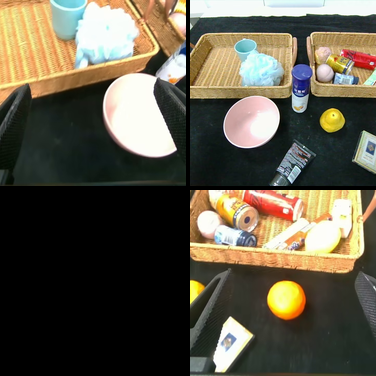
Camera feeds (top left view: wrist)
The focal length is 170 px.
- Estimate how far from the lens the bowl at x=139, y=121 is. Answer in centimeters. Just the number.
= 34.8
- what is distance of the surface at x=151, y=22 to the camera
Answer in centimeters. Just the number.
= 48.8
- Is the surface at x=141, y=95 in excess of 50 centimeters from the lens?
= Nope
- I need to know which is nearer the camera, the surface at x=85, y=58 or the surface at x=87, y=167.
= surface at x=87, y=167
